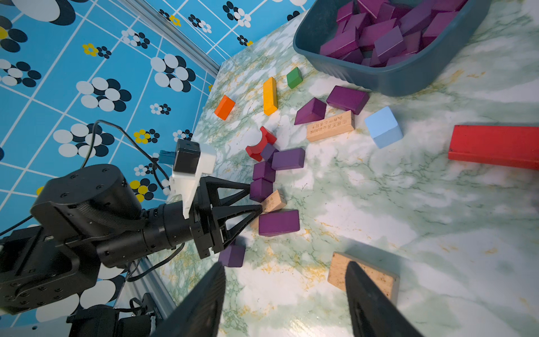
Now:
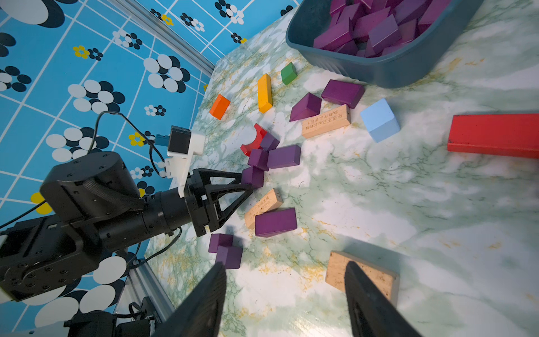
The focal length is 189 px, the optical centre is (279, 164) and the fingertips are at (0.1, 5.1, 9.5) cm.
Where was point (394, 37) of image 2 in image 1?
[399, 48]
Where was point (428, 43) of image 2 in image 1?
[432, 56]
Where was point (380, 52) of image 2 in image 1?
[385, 61]
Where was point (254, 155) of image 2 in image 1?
[258, 157]
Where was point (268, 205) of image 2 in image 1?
[272, 206]
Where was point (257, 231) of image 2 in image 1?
[260, 231]
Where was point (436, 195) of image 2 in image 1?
[437, 201]
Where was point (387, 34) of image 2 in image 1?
[392, 45]
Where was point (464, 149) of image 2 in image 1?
[464, 158]
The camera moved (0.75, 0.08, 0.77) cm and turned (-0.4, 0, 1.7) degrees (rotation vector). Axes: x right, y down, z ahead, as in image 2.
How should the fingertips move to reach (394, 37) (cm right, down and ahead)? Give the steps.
Match in image 1: (399, 48)
Lens distortion: small
With the camera's turn undone = (399, 48) rotated by (0.4, 0, -1.7) degrees = (396, 43)
Disparity in y = 43 - 37 = 6 px, too small to triangulate
Depth by eye ≈ 22.2 cm
Right of the camera ≈ 13.5 cm
Down from the camera ≈ -14.0 cm
Offset = (right, down, depth) - fingertips = (13.5, -14.0, 22.2) - (0.1, 5.1, 9.5) = (13.4, -19.1, 12.7) cm
Would the fingertips close on that exact spot? no
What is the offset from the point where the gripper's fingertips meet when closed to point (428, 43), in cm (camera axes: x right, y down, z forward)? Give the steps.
Match in image 1: (432, 56)
Lens distortion: small
With the camera's turn undone = (432, 56) rotated by (0.4, 0, -1.7) degrees = (429, 50)
Disparity in y = 50 - 43 = 7 px, too small to triangulate
Depth by eye ≈ 17.8 cm
Right of the camera ≈ 14.0 cm
Down from the camera ≈ -10.7 cm
Offset = (right, down, depth) - fingertips = (14.0, -10.7, 17.8) - (0.1, 5.1, 9.5) = (13.9, -15.8, 8.3) cm
Would the fingertips close on that exact spot? no
